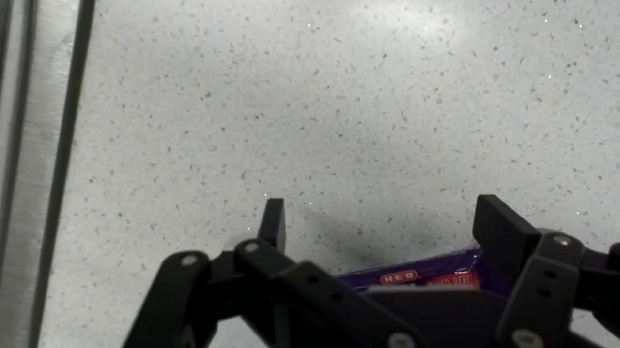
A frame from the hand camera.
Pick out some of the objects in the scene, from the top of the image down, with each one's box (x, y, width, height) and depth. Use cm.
- stainless steel sink: [0, 0, 94, 347]; 20.4 cm
- purple snack bag: [336, 248, 177, 50]; 21.1 cm

